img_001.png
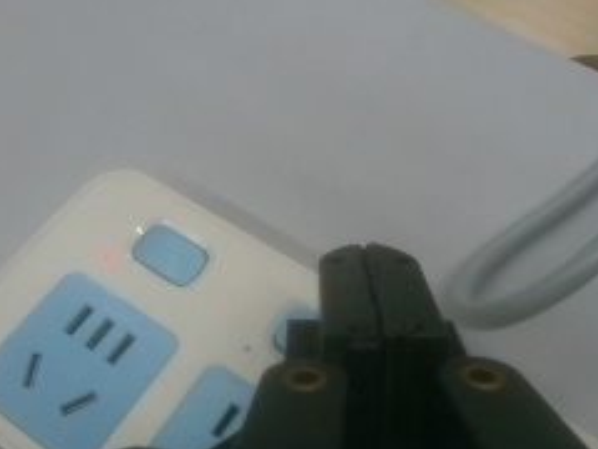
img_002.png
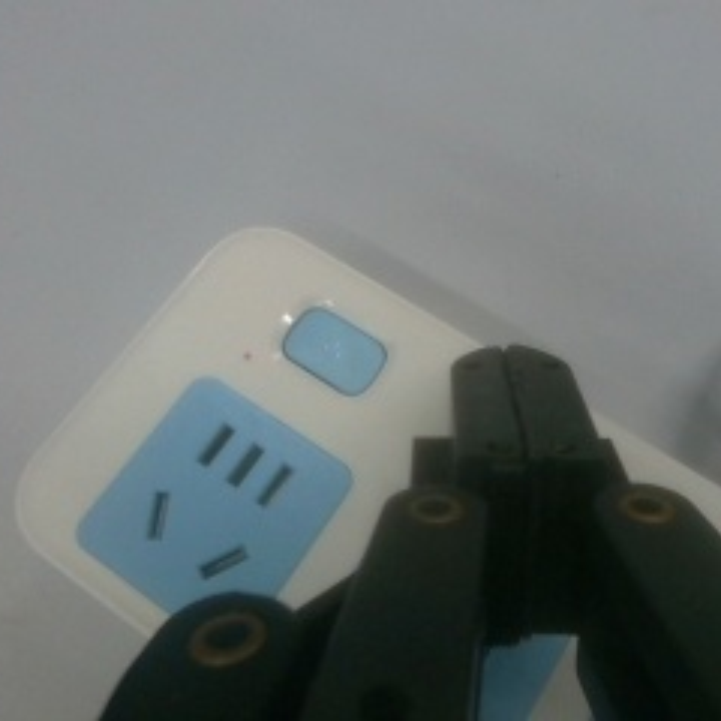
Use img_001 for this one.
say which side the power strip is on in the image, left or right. Left.
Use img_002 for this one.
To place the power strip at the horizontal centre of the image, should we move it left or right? Right.
